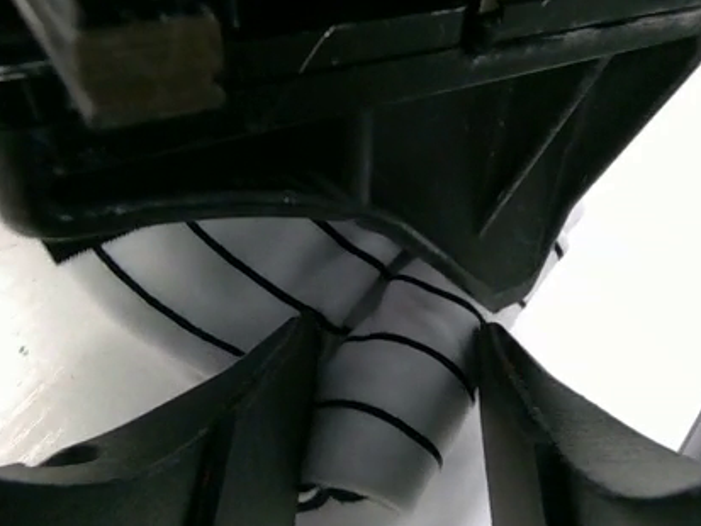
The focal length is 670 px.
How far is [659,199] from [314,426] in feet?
0.444

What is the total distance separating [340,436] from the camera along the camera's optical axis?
128 millimetres

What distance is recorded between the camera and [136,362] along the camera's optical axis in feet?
0.482

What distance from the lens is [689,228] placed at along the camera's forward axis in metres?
0.204

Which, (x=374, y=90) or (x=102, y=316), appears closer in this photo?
(x=374, y=90)

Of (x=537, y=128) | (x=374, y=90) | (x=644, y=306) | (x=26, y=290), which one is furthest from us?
(x=644, y=306)

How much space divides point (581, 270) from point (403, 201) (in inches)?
4.20

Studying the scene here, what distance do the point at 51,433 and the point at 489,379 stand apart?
89 millimetres

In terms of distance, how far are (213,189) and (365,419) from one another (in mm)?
73

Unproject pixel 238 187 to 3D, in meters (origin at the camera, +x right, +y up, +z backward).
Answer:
(-0.012, 0.008, -0.072)

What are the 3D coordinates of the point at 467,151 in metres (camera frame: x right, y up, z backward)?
(0.019, 0.018, -0.105)

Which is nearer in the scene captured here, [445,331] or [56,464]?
[56,464]

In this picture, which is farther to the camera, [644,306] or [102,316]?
[644,306]

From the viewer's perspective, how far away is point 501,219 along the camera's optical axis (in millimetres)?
121

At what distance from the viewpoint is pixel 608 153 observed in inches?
4.76

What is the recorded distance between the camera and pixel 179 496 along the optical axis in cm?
6.4

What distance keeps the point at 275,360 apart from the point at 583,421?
0.172ft

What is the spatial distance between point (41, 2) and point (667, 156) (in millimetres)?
199

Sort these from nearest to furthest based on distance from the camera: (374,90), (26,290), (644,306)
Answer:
(374,90), (26,290), (644,306)

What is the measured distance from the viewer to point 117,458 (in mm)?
75

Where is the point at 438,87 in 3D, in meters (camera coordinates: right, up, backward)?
(0.010, 0.020, -0.073)

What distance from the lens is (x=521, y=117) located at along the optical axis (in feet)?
0.344

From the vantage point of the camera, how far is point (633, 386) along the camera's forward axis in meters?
0.192
